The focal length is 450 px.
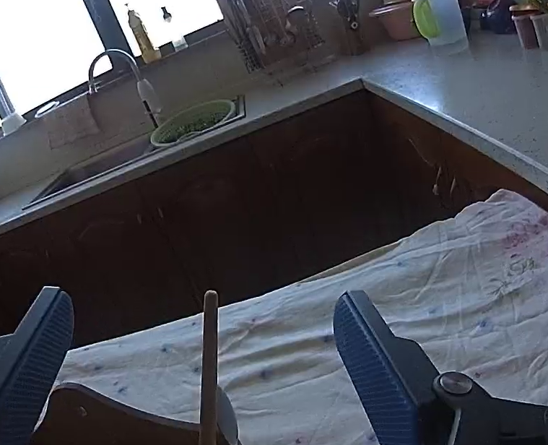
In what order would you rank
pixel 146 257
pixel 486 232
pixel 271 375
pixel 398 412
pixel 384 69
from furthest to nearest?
pixel 146 257, pixel 384 69, pixel 486 232, pixel 271 375, pixel 398 412

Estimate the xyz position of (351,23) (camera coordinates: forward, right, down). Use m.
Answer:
(1.439, 0.291, -0.684)

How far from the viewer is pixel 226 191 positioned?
1.27 meters

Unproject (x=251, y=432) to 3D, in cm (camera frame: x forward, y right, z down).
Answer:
(35.5, -1.3, 18.1)

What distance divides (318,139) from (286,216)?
24.8 cm

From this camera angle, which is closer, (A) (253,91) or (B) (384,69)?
(B) (384,69)

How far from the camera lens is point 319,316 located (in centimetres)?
45.9

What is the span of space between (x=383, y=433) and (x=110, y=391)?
0.45 metres

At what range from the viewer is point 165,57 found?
62.76 inches

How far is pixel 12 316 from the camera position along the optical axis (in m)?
1.41

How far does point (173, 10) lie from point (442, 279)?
65.82 inches

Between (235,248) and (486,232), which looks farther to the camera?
(235,248)

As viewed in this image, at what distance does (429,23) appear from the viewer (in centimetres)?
98.2

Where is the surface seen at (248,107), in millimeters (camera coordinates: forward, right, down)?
(1347, -76, -353)

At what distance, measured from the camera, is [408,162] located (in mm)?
1042

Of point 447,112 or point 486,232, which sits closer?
point 486,232

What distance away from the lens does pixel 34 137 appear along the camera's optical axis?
5.572 feet

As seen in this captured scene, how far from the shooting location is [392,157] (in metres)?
1.18

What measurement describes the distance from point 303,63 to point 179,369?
4.216 feet

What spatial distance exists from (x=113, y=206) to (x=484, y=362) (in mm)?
1153

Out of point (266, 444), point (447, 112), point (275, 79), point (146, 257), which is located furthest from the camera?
point (275, 79)

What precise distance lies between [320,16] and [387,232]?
77.1 centimetres

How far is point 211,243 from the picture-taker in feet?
4.39
